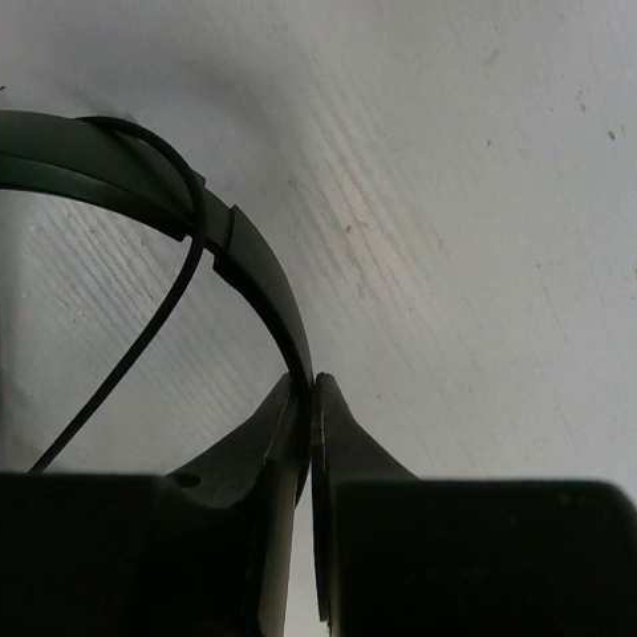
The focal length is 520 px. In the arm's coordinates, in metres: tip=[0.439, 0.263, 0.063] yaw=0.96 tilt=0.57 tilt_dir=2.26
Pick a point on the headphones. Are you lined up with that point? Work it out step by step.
Headphones: at (105, 162)
Where the gripper would land: (293, 333)
Gap right in the picture ≈ -0.041 m
Gap up in the picture ≈ 0.062 m
Picture right, in the arm's axes = (cos(yaw), sin(yaw)) = (cos(0.96), sin(0.96)) = (0.574, 0.819)
Picture up, in the arm's axes = (-sin(yaw), cos(yaw)) = (-0.819, 0.574)
Move = gap right * picture right + gap up * picture up = -0.041 * (0.574, 0.819) + 0.062 * (-0.819, 0.574) = (-0.074, 0.002) m
New position = tip + move = (0.439, 0.263) + (-0.074, 0.002) = (0.365, 0.265) m
Distance to move = sqrt((-0.074)^2 + 0.002^2) = 0.074 m
Lined up (within 0.02 m)? 0.074 >= 0.02, so no
